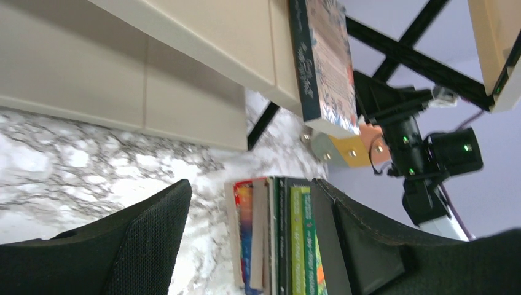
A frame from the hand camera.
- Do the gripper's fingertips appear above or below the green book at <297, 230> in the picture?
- In the picture, the gripper's fingertips are above the green book at <297, 230>.
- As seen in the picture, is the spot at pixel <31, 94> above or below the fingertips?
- The spot at pixel <31, 94> appears above the fingertips in the picture.
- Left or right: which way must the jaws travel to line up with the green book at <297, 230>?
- Right, no doubt.
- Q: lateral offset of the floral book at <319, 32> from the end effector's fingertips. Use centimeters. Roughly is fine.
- About 7 cm right.
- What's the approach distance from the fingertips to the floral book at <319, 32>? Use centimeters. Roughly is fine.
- 22 cm or so.
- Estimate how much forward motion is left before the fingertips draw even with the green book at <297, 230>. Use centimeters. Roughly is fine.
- 10 cm in the pointing direction.
